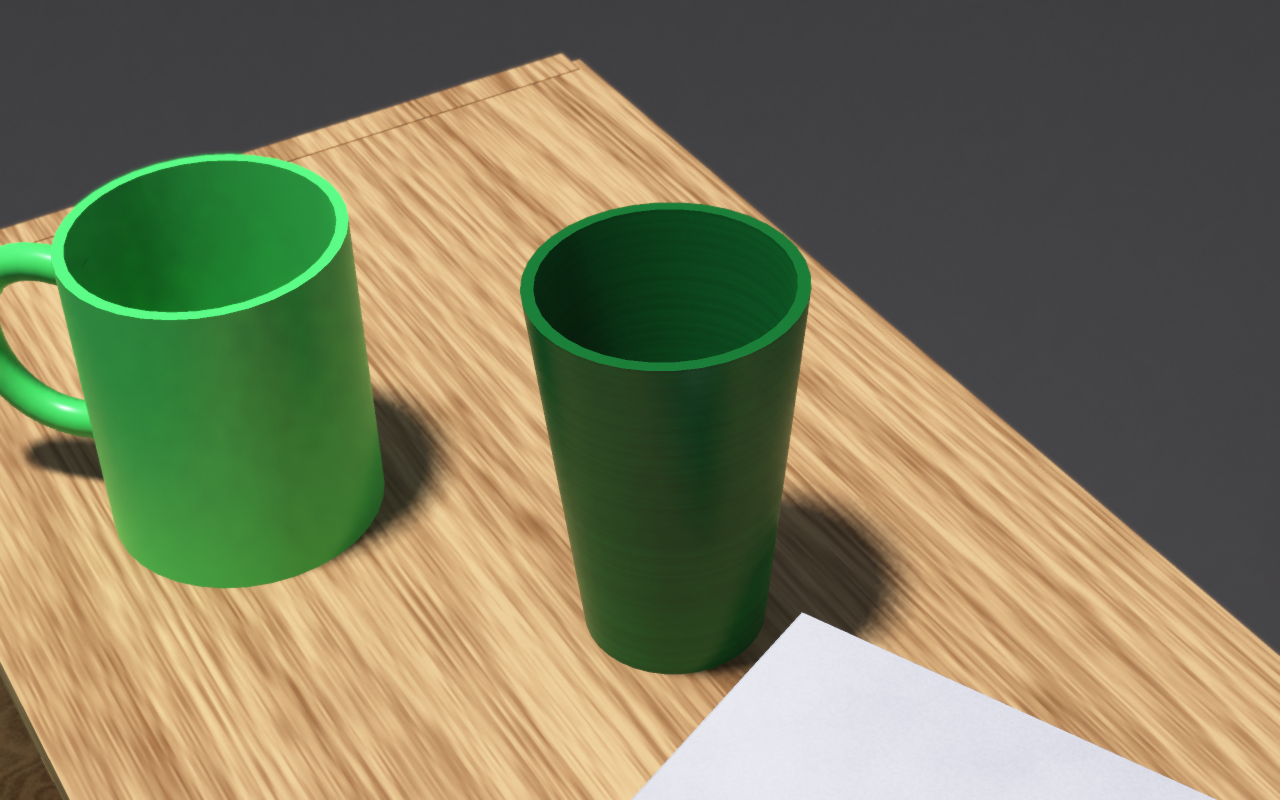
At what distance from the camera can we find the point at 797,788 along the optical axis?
424 mm

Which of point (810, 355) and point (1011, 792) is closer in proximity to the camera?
point (1011, 792)

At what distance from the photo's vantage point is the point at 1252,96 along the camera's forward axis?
126.80 inches

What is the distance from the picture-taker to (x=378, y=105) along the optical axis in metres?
3.279

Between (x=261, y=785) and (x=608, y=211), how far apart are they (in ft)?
0.512

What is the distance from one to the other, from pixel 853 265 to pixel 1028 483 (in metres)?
2.346

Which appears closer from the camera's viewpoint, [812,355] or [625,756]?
[625,756]

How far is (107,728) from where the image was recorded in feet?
1.714

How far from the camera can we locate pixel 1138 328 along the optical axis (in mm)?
2783

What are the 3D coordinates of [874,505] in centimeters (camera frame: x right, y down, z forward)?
(6.2, 2.8, 57.7)

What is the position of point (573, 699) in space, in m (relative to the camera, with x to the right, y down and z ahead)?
(-0.016, 0.072, 0.525)

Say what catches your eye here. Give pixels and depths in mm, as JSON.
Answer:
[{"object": "cup", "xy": [669, 430], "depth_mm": 473}]

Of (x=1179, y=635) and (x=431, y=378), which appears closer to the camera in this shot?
(x=1179, y=635)

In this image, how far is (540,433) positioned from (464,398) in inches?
1.09

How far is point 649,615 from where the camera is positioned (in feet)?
1.694

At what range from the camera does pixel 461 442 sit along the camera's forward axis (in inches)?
23.74

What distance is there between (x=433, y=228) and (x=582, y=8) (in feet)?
9.412

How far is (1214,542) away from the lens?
2464 mm
